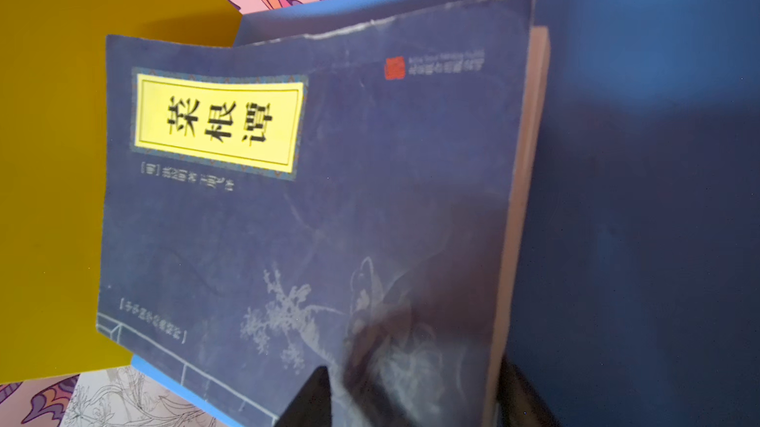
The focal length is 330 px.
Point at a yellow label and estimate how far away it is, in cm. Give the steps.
Location: (233, 123)
Endpoints: (216, 160), (220, 83)
Size in the image = √((220 - 216)² + (160 - 83)²) = 77 px
True size ≈ 2.8 cm
Depth = focal length × true size / size in the image = 330 × 2.8 / 77 = 12.0 cm
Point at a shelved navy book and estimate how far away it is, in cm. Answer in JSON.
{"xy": [321, 166], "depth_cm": 10.9}
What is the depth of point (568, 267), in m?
0.10
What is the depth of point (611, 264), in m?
0.10
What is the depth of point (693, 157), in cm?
9.8
